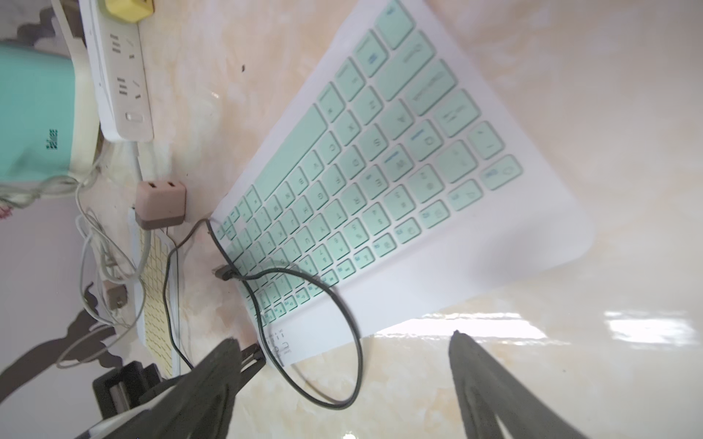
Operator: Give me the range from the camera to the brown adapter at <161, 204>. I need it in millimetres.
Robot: 265
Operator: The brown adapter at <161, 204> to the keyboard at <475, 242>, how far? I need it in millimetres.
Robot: 299
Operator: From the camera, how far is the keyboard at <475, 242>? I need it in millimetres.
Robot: 122
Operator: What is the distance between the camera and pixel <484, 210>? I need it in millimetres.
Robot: 118
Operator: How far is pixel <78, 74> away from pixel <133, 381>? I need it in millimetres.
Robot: 379
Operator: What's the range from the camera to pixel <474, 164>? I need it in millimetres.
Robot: 117
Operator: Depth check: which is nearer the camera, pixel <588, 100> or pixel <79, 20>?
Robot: pixel <588, 100>
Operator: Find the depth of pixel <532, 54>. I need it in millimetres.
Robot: 100
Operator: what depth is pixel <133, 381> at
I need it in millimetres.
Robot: 199
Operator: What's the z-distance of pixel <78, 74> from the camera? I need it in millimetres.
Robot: 332
